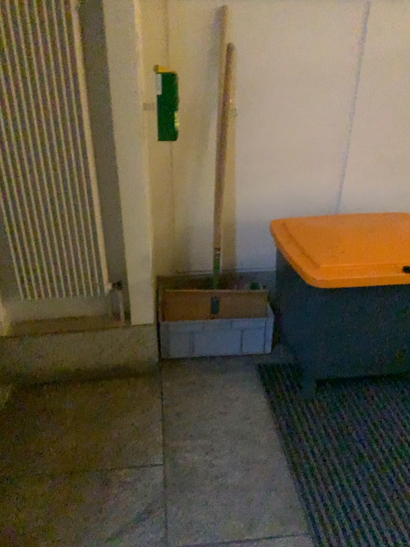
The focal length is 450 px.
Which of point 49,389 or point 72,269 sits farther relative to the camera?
point 49,389

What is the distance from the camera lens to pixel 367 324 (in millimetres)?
1918

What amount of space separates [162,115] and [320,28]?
2.82ft

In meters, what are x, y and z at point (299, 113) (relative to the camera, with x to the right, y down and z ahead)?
(0.47, -0.76, 2.23)

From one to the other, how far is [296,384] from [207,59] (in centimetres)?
157

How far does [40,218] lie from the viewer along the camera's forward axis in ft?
6.17

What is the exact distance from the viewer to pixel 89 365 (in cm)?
219

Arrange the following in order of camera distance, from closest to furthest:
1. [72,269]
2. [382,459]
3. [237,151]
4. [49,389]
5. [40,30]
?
1. [40,30]
2. [382,459]
3. [72,269]
4. [49,389]
5. [237,151]

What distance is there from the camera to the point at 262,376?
7.36 ft

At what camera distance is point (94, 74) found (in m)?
1.72

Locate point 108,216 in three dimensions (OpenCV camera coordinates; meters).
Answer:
(-0.41, -0.22, 1.93)

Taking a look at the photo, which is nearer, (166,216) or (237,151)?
(237,151)

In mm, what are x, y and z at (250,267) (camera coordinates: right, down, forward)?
(260, -3, 2578)

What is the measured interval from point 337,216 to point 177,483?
144 centimetres

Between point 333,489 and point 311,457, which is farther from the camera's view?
point 311,457

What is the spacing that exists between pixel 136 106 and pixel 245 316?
3.72 feet

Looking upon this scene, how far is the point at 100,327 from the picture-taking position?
216 cm

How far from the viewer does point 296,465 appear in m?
1.77

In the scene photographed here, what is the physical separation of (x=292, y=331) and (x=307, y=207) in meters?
0.77

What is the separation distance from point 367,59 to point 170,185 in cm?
112

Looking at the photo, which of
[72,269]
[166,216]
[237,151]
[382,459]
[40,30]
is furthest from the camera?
[166,216]

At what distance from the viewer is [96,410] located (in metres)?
2.02

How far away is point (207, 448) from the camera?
72.2 inches
